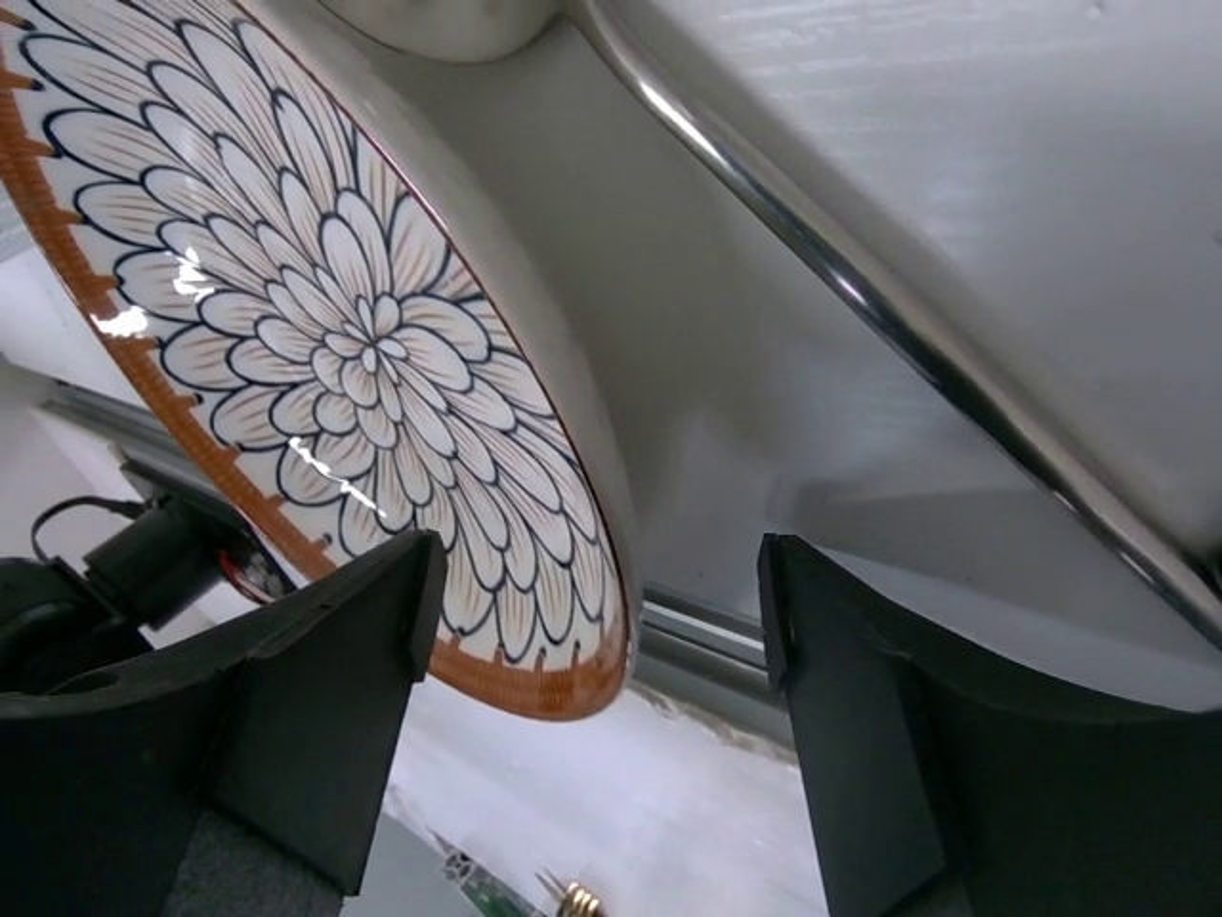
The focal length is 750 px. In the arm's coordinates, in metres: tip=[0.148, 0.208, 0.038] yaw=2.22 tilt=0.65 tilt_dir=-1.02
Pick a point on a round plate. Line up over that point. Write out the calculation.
Round plate: pixel (277, 291)
Spot straight below the gripper: (674, 472)
Gap right in the picture ≈ -0.127 m
Gap up in the picture ≈ 0.001 m
Picture right, in the arm's axes = (cos(yaw), sin(yaw)) = (cos(2.22), sin(2.22)) = (-0.605, 0.797)
Picture up, in the arm's axes = (-sin(yaw), cos(yaw)) = (-0.797, -0.605)
Move = gap right × picture right + gap up × picture up = -0.127 × (-0.605, 0.797) + 0.001 × (-0.797, -0.605) = (0.076, -0.102) m
New position = tip + move = (0.148, 0.208) + (0.076, -0.102) = (0.224, 0.106) m
Length of the move = √(0.076² + (-0.102)²) = 0.127 m
Lined up before moving (within 0.02 m)? 0.127 ≥ 0.02, so no
